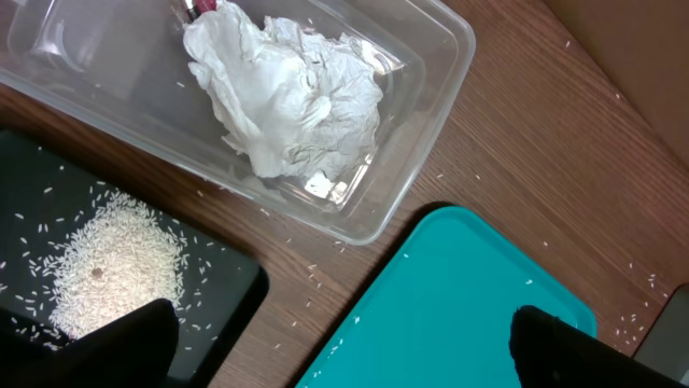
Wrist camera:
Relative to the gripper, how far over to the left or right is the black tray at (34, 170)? 26.6 cm to the left.
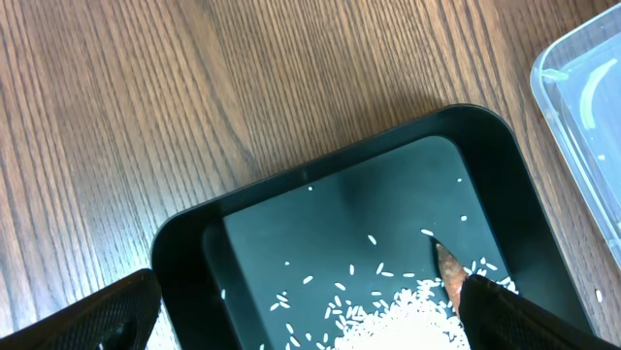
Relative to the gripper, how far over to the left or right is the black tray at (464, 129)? 8.2 cm to the right.
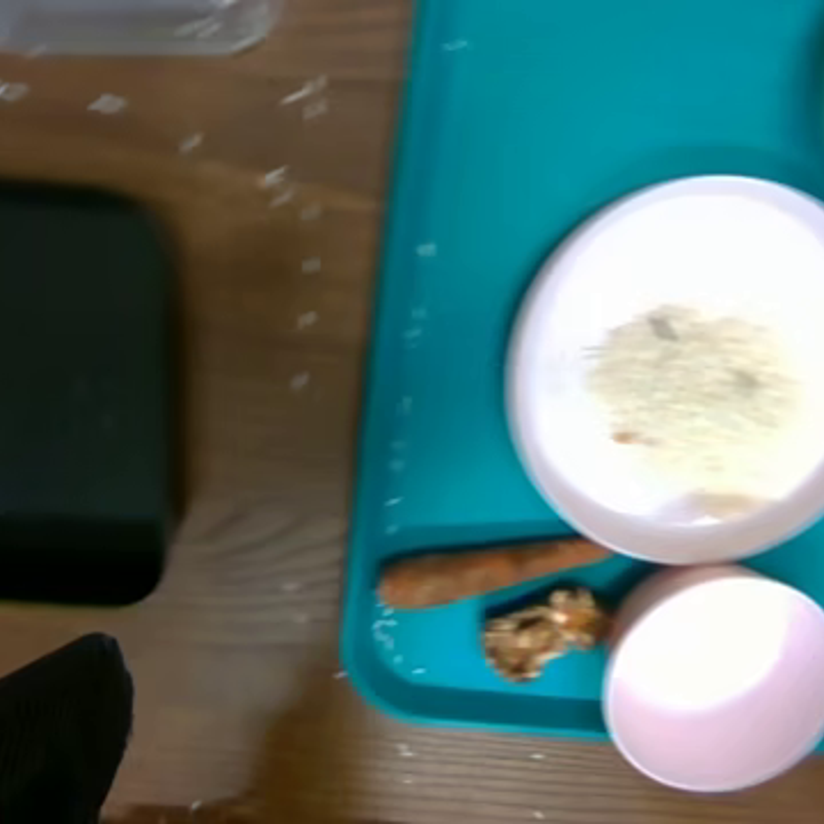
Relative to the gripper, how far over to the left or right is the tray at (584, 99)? 4.4 cm to the right.
